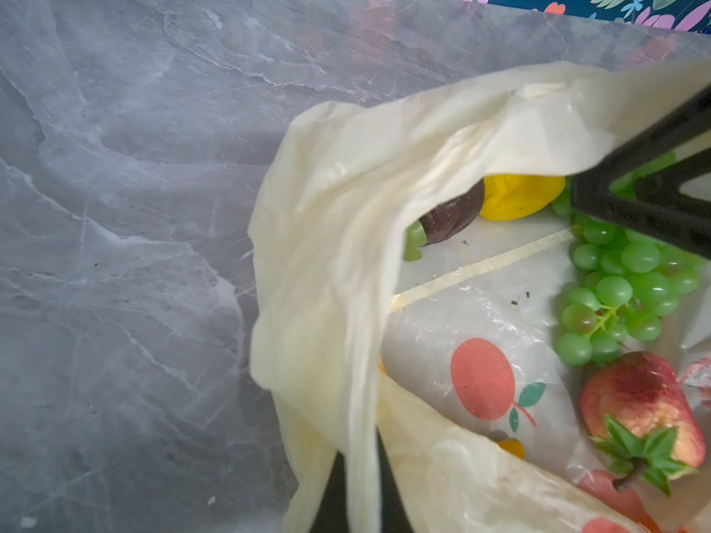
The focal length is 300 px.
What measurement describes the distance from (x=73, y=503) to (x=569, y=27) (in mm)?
609

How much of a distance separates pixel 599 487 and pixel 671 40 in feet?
1.948

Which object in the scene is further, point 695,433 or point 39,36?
point 39,36

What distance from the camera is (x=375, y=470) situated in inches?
2.89

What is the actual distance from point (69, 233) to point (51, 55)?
14.1 cm

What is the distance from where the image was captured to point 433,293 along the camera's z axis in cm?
19.3

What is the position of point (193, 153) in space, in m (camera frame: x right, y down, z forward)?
(-0.109, -0.071, 0.205)

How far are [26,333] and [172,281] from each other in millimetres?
66

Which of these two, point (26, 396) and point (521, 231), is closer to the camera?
point (26, 396)

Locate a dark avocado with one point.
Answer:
[453,216]

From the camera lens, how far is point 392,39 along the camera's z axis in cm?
29.7

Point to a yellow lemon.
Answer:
[519, 193]

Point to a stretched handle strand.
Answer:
(359, 415)

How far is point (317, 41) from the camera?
0.905 ft

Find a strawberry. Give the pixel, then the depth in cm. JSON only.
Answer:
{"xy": [641, 405], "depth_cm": 14.4}

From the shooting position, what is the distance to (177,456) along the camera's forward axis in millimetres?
141

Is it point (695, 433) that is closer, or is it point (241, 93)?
point (695, 433)

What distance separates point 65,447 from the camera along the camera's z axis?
136 millimetres

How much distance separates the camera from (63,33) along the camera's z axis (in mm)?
228

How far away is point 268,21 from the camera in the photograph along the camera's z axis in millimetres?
275

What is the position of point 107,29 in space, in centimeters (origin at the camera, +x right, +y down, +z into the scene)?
(-19.0, -17.0, 23.7)
